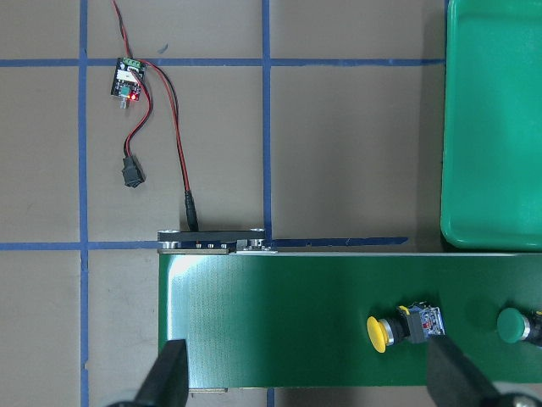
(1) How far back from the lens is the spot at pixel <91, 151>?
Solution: 49.2cm
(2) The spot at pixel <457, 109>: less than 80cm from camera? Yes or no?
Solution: yes
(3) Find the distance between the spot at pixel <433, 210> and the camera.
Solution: 50.9cm
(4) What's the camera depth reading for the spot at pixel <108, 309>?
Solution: 50.4cm
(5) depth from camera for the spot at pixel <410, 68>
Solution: 49.6cm
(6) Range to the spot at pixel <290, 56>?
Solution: 49.1cm
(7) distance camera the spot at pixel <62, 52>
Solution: 48.1cm
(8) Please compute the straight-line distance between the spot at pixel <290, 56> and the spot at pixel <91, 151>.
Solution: 27.3cm
